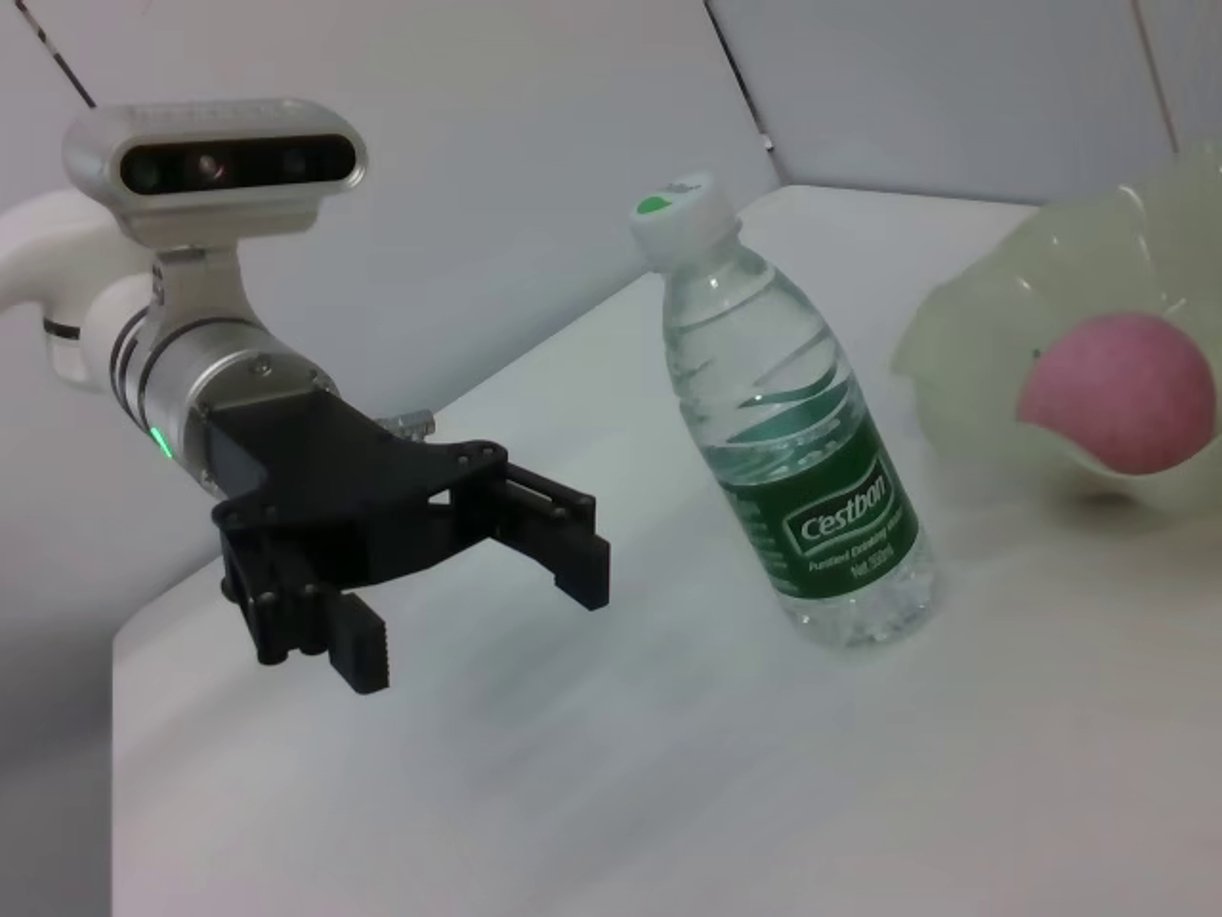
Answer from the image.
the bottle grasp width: 5.6cm.
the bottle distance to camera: 37.8cm.
